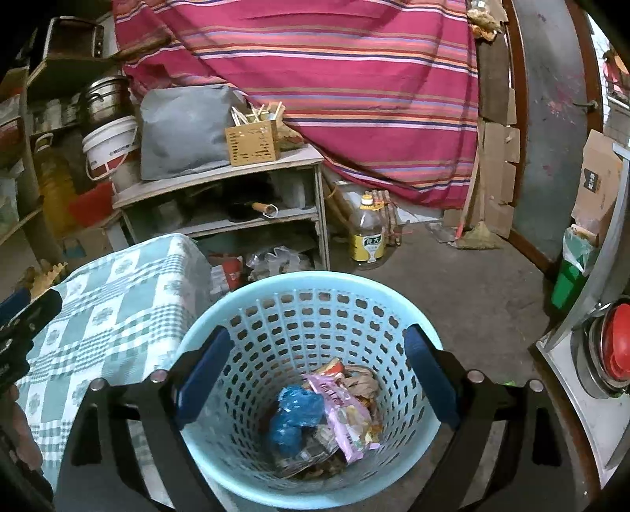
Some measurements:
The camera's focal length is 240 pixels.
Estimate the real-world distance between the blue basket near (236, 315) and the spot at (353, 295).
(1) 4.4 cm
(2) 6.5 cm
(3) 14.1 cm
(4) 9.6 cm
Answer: 3
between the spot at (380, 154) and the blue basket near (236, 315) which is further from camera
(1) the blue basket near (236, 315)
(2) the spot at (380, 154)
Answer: 2
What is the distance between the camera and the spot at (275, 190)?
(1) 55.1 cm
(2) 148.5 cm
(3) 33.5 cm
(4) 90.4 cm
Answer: 4
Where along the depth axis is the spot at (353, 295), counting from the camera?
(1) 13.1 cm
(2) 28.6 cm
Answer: 2
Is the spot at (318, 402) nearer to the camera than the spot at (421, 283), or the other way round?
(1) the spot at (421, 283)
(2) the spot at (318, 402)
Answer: 2
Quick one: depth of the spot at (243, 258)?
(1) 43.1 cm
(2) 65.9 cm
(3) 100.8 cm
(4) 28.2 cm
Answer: 3
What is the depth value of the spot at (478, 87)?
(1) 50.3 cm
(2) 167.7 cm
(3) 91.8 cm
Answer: 3
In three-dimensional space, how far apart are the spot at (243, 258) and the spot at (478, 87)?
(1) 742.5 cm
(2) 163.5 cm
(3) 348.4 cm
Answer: 2
